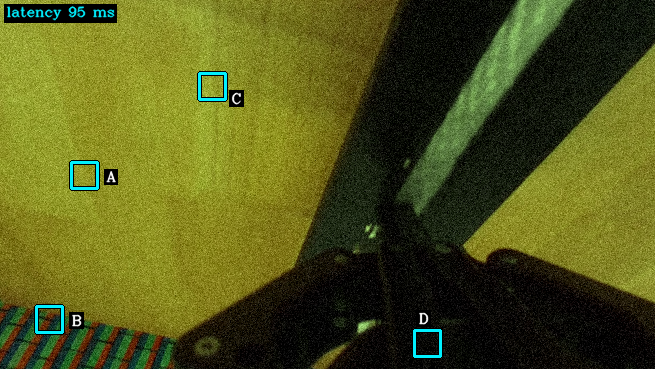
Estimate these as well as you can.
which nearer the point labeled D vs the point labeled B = The point labeled D
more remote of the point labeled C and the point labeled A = The point labeled A
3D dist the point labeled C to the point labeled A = 13 centimetres
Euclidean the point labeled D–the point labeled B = 86 centimetres
